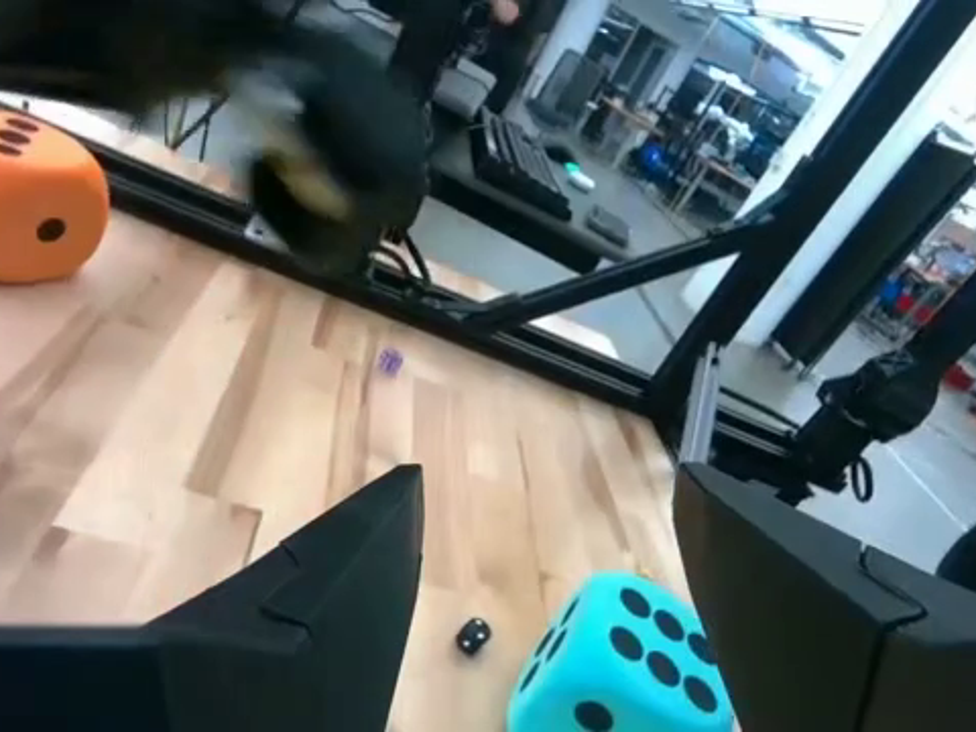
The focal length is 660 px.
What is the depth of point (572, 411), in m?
0.638
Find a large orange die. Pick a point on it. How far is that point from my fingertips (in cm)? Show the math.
Where the fingertips would meet: at (557, 487), depth ≈ 11.0 cm
Large orange die: at (5, 194), depth ≈ 36.9 cm
Forward = object depth - fingertip depth = 36.9 - 11.0 = 25.9 cm
Right of the fingertips ≈ -28.8 cm
Down from the fingertips ≈ -12.0 cm
Total distance = √(forward² + right² + down²) = √(25.9² + (-28.8)² + (-12.0)²) = 40.5 cm
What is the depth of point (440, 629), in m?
0.350
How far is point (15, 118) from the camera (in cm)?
40.9
